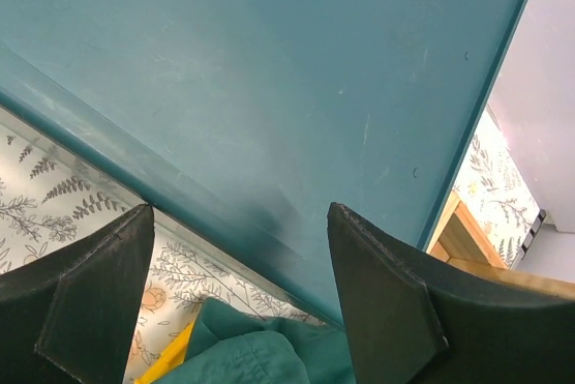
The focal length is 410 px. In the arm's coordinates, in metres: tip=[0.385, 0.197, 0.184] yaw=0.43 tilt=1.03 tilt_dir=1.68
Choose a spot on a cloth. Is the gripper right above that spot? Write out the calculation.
Cloth: at (245, 358)
Spot straight below the gripper: (232, 212)
Error right in the image ≈ 0.056 m
Error up in the image ≈ -0.097 m
Image right, in the arm's axes = (cos(yaw), sin(yaw)) = (cos(0.43), sin(0.43)) = (0.909, 0.417)
Image up, in the arm's axes = (-sin(yaw), cos(yaw)) = (-0.417, 0.909)
Move = error right × image right + error up × image up = 0.056 × (0.909, 0.417) + (-0.097) × (-0.417, 0.909) = (0.091, -0.065) m
New position = tip + move = (0.385, 0.197) + (0.091, -0.065) = (0.476, 0.132) m
Distance to move = √(0.091² + (-0.065)²) = 0.112 m
Lined up (within 0.02 m)? 0.112 ≥ 0.02, so no
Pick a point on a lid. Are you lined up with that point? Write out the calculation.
Lid: at (261, 65)
Spot straight below the gripper: (232, 212)
Error right in the image ≈ 0.013 m
Error up in the image ≈ 0.059 m
Image right, in the arm's axes = (cos(yaw), sin(yaw)) = (cos(0.43), sin(0.43)) = (0.909, 0.417)
Image up, in the arm's axes = (-sin(yaw), cos(yaw)) = (-0.417, 0.909)
Move = error right × image right + error up × image up = 0.013 × (0.909, 0.417) + 0.059 × (-0.417, 0.909) = (-0.013, 0.059) m
New position = tip + move = (0.385, 0.197) + (-0.013, 0.059) = (0.372, 0.256) m
Distance to move = √((-0.013)² + 0.059²) = 0.060 m
Lined up (within 0.02 m)? 0.060 ≥ 0.02, so no
